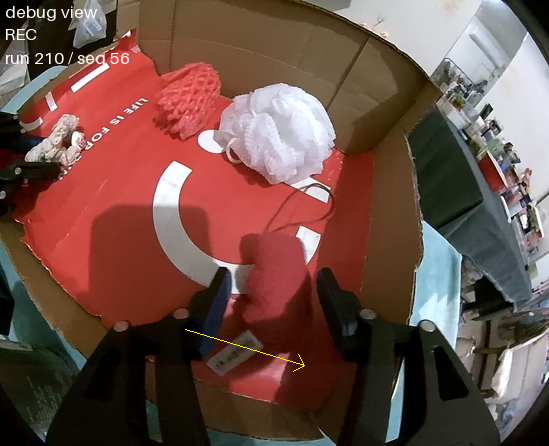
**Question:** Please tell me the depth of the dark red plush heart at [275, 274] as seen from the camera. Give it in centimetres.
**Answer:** about 11.4 cm

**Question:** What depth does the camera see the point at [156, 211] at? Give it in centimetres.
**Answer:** about 13.6 cm

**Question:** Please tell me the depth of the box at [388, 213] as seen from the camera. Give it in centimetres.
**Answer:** about 13.7 cm

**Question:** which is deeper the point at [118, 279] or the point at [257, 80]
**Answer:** the point at [257, 80]

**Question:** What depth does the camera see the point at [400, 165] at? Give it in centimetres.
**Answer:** about 14.3 cm

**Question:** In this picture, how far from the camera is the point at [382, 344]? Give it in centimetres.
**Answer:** about 5.8 cm

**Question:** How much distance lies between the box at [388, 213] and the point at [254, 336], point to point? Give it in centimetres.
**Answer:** about 12.1 cm

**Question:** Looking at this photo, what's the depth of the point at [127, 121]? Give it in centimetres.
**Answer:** about 16.6 cm

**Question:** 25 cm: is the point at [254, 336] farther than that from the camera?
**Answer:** no

